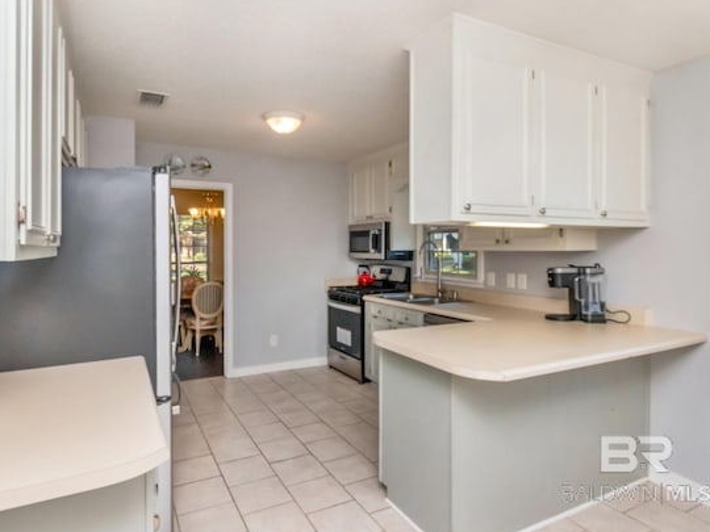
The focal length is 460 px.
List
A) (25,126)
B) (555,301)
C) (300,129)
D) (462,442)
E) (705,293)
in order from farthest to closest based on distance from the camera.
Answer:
(300,129), (555,301), (705,293), (462,442), (25,126)

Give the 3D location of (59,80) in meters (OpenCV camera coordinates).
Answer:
(-1.15, -0.72, 1.77)

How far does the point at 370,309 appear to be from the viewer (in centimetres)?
433

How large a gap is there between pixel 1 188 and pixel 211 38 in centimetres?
145

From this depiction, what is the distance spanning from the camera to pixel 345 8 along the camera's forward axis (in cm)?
189

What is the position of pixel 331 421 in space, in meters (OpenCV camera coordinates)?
(-0.18, 1.18, 3.49)

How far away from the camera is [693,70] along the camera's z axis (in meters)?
2.44

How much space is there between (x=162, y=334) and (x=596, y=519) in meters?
2.21

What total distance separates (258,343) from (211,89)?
276 cm

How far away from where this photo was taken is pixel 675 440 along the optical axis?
2.53 meters

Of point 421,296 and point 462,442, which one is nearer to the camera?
point 462,442

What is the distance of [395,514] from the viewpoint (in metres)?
2.26

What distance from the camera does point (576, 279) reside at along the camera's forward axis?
2730 mm

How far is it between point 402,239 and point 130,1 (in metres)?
3.14

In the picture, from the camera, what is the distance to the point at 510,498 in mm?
2045

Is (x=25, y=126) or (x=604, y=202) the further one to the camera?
(x=604, y=202)

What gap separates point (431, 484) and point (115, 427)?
1.41m

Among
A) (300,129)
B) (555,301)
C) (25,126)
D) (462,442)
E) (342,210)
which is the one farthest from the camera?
(342,210)

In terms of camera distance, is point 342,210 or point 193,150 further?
point 342,210

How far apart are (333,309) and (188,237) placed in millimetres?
4154

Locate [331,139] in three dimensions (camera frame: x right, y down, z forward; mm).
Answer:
(-210, -1142, 4154)

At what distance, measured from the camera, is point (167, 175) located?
2.03 m

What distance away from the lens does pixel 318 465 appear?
2.77m
